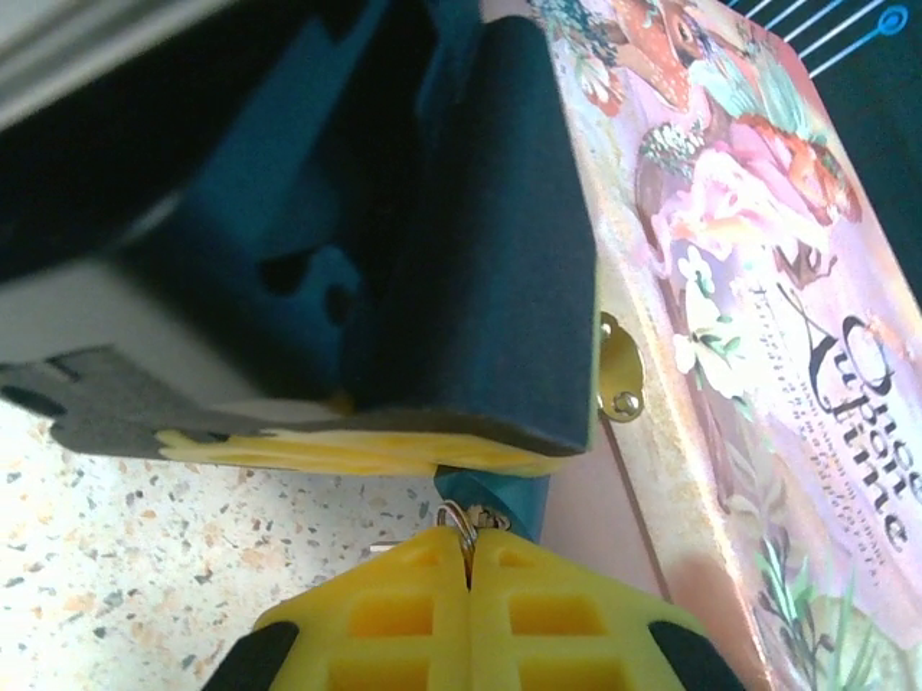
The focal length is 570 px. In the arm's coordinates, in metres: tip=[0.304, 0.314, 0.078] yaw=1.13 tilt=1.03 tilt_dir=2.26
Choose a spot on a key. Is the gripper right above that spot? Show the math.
Key: at (458, 518)
Where the gripper would land: (320, 577)
Error right in the picture ≈ -0.005 m (measured parallel to the ground, though from here the point appears right of the landing spot)
Error up in the picture ≈ 0.005 m
Picture right, in the arm's axes = (cos(yaw), sin(yaw)) = (cos(1.13), sin(1.13)) = (0.427, 0.904)
Picture up, in the arm's axes = (-sin(yaw), cos(yaw)) = (-0.904, 0.427)
Move = error right × picture right + error up × picture up = -0.005 × (0.427, 0.904) + 0.005 × (-0.904, 0.427) = (-0.007, -0.002) m
Goal = tip + move = (0.304, 0.314) + (-0.007, -0.002) = (0.297, 0.312) m
Distance to move = √((-0.007)² + (-0.002)²) = 0.007 m
Lined up (within 0.02 m)? 0.007 < 0.02, so yes
